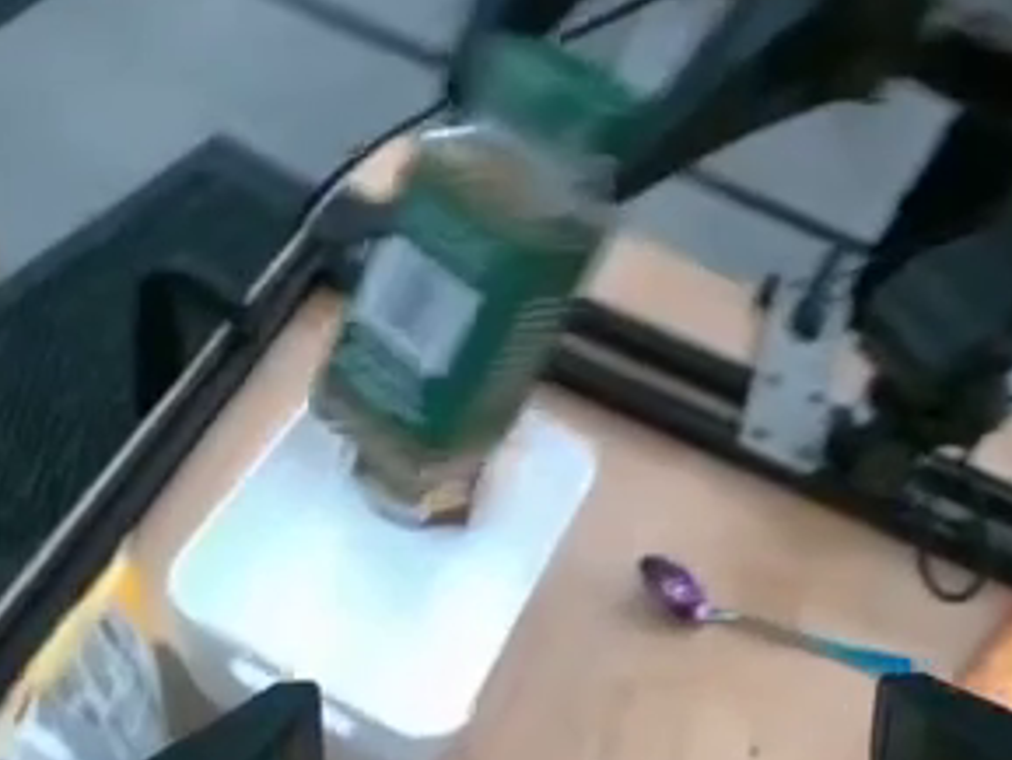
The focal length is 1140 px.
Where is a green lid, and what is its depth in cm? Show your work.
Position in the image: (551, 96)
Edges: (476, 61), (619, 127)
Apparent size = √((619 − 476)² + (127 − 61)²) = 157 px
Actual size ≈ 3.7 cm
Depth = focal length × actual size ÷ apparent size = 1140 × 3.7 ÷ 157 = 26.9 cm
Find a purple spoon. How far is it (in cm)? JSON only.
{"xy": [674, 590], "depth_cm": 61.1}
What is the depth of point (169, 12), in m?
2.39
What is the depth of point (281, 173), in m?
1.20
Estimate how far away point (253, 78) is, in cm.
230.9
